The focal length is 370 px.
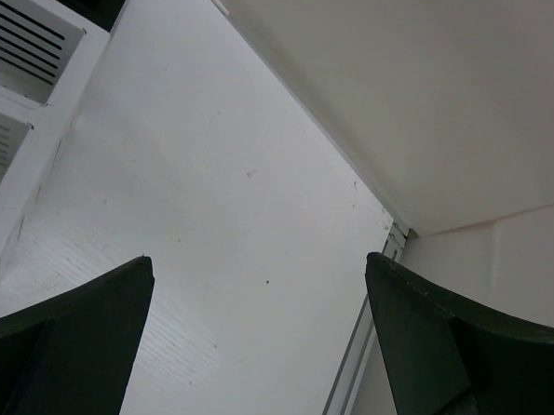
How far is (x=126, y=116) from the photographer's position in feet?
1.360

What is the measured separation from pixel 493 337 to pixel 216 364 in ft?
1.237

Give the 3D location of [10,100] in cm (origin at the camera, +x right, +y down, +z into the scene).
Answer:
(-16.7, -6.7, 22.7)

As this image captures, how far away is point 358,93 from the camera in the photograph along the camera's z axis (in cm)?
59.6

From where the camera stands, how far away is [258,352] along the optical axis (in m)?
0.431

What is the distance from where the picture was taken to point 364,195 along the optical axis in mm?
651

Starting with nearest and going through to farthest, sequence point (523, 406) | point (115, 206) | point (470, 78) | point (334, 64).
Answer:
1. point (523, 406)
2. point (115, 206)
3. point (470, 78)
4. point (334, 64)

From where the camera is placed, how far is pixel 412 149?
0.618 metres

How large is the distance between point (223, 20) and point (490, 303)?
57.3cm

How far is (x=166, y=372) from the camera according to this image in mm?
361

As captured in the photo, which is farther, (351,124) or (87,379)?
(351,124)

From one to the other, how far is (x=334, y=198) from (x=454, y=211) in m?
0.235

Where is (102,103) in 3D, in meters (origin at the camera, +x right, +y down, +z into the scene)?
(-0.192, -0.114, 0.402)

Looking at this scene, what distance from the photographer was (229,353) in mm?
408

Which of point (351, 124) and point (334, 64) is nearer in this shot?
point (334, 64)

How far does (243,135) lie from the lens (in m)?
0.515

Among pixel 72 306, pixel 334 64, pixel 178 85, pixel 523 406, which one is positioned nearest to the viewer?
pixel 523 406

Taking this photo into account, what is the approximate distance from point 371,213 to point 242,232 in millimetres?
277

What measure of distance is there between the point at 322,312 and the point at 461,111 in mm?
353

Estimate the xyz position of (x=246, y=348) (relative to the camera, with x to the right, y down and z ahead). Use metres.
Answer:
(-0.036, 0.164, 0.423)

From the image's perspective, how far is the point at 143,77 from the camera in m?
0.443

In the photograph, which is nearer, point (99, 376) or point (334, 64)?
point (99, 376)

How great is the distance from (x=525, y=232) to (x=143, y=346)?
0.568 meters
